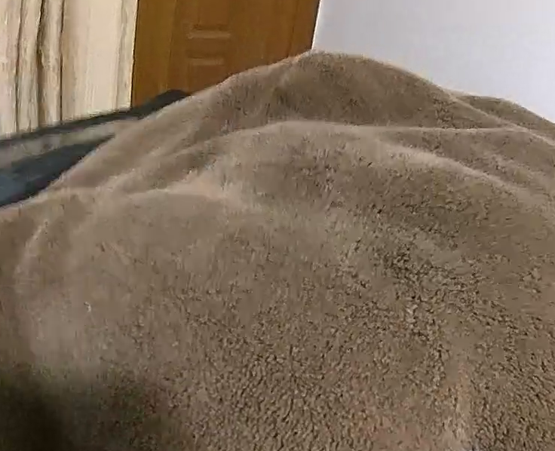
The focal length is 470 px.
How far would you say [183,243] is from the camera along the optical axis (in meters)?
0.097

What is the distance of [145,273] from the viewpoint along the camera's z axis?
0.309 ft

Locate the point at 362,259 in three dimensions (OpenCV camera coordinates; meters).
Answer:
(0.018, 0.007, 0.097)

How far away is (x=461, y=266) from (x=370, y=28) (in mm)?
1729

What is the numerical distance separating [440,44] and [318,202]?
5.275ft

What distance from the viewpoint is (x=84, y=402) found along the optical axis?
8.4 cm

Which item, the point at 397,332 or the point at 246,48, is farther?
the point at 246,48

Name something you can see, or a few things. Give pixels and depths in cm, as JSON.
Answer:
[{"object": "folded brown plush fleece garment", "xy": [289, 337], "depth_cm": 8.7}]

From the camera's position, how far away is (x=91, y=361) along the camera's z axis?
0.087 metres

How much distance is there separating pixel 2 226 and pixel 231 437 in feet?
0.263

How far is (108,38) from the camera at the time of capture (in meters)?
0.907

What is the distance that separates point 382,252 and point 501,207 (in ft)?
0.112

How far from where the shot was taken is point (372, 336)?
0.088 meters

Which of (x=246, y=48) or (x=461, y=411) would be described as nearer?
(x=461, y=411)

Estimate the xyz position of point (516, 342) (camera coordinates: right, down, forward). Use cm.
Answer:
(5.3, 2.3, 9.0)

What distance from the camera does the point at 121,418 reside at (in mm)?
80

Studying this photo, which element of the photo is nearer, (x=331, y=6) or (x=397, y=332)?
(x=397, y=332)

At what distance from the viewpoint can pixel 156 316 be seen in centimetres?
8.9
